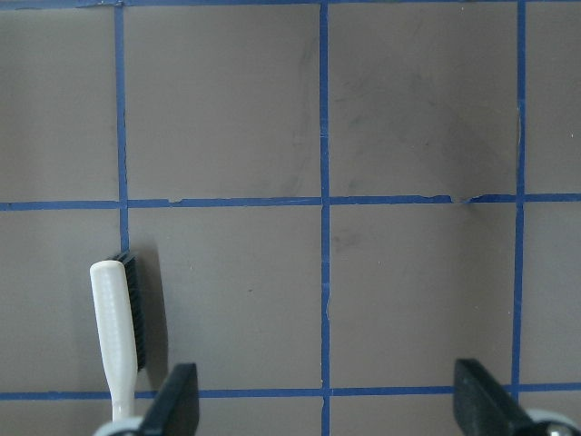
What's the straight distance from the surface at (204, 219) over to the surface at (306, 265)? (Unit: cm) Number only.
13.6
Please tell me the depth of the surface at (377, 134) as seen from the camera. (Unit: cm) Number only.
50.4
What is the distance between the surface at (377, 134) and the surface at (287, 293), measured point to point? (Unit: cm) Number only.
22.1
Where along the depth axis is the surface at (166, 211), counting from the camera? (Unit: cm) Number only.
50.8
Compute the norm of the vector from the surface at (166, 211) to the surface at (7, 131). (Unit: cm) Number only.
21.1
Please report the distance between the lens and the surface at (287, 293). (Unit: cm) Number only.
51.5
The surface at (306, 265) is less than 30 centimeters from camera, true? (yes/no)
No.
